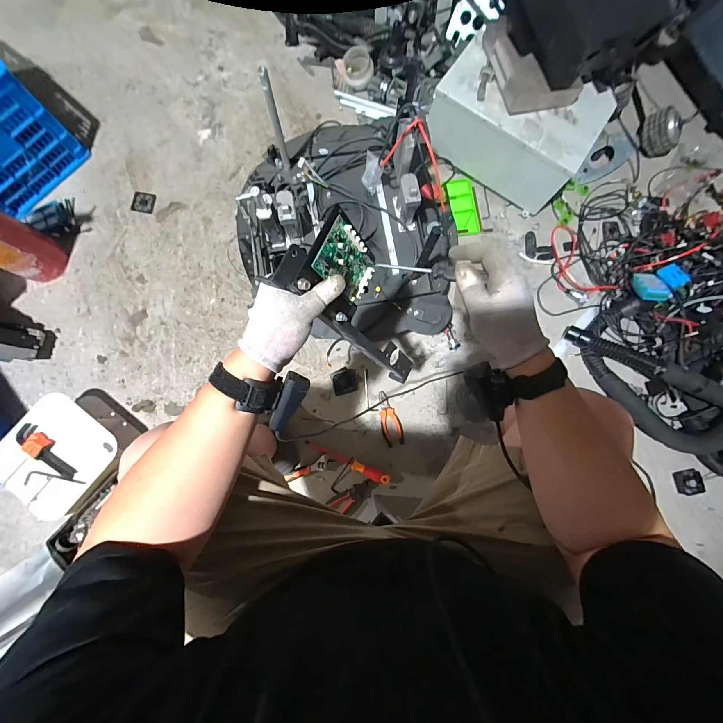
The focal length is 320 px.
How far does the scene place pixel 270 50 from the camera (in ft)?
3.49

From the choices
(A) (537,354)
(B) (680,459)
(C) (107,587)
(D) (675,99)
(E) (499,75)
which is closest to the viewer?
(C) (107,587)

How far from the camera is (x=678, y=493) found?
0.92 meters

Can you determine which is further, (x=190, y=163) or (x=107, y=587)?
(x=190, y=163)

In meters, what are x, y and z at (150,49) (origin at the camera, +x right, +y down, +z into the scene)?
(-0.713, -1.054, 1.087)

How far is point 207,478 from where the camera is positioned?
0.32m

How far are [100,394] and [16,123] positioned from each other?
2.444 feet

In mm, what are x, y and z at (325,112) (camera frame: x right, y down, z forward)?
(-121, -829, 1072)

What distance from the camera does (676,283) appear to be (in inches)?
34.68

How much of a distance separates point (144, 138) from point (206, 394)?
3.798 feet

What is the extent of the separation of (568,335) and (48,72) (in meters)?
1.86

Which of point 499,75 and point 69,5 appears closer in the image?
point 499,75

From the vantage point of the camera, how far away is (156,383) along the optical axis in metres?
0.92

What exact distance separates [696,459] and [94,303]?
179.7cm

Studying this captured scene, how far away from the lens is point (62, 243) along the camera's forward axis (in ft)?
3.13

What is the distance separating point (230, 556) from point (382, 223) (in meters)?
0.77

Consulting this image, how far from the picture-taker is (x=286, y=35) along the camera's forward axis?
3.542 feet

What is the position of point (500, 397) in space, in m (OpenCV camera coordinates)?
(0.163, 0.042, 0.377)

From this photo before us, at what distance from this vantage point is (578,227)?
3.318ft

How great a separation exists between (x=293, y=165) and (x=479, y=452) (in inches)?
32.71

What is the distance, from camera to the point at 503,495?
446 mm

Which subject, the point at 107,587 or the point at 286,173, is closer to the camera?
the point at 107,587

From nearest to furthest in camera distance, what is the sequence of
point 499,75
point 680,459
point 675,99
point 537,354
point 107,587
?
1. point 107,587
2. point 537,354
3. point 499,75
4. point 680,459
5. point 675,99
